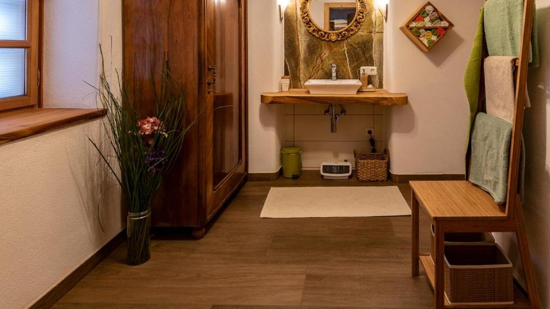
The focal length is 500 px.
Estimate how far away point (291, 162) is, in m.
4.67
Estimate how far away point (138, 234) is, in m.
2.56
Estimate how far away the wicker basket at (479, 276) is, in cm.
188.9
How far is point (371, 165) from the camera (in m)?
4.53
